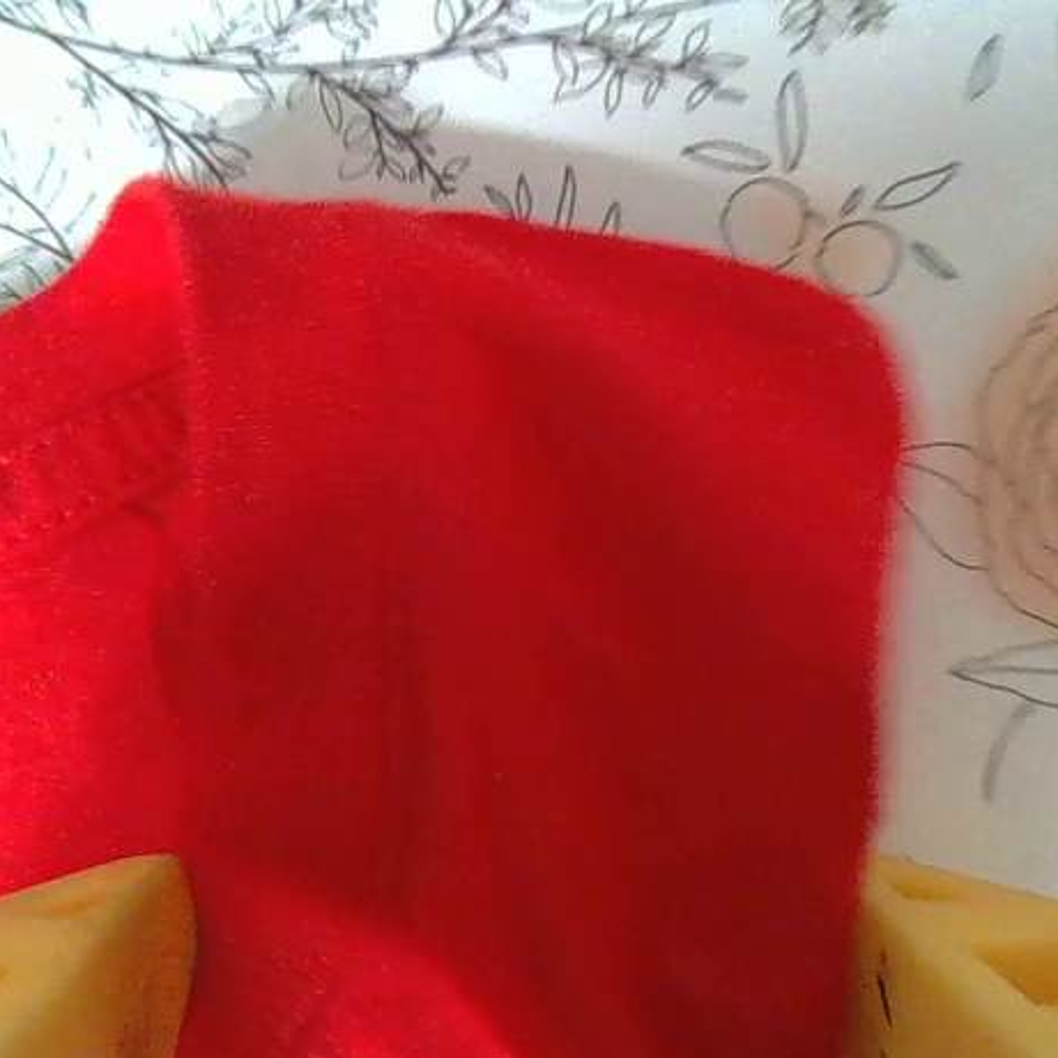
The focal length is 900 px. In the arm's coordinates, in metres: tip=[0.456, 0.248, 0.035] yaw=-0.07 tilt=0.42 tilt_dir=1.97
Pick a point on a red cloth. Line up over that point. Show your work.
Red cloth: at (405, 569)
Going straight down, the gripper lands at: (498, 879)
Offset right in the image ≈ -0.010 m
Offset up in the image ≈ 0.033 m
Image right, in the arm's axes = (cos(yaw), sin(yaw)) = (cos(-0.07), sin(-0.07)) = (0.998, -0.070)
Image up, in the arm's axes = (-sin(yaw), cos(yaw)) = (0.070, 0.998)
Move = offset right · image right + offset up · image up = -0.010 · (0.998, -0.070) + 0.033 · (0.070, 0.998) = (-0.008, 0.034) m
Goal = tip + move = (0.456, 0.248) + (-0.008, 0.034) = (0.448, 0.282) m
Length of the move = √((-0.008)² + 0.034²) = 0.035 m
Already lined up (within 0.02 m)? 0.035 ≥ 0.02, so no
